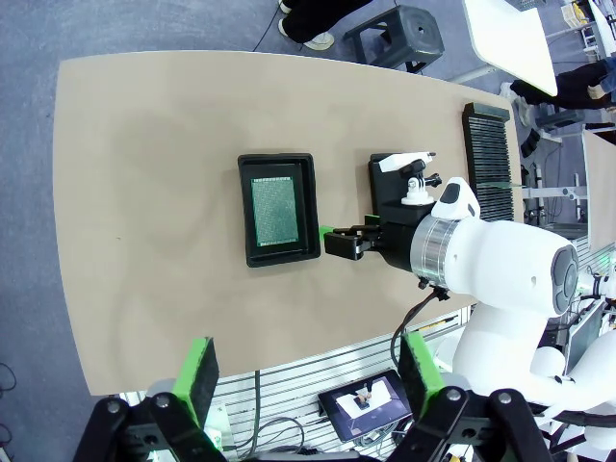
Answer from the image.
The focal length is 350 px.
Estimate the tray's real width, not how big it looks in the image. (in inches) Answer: 5.1 in
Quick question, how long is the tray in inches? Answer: 7.5 in
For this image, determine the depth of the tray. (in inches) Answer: 24.8 in
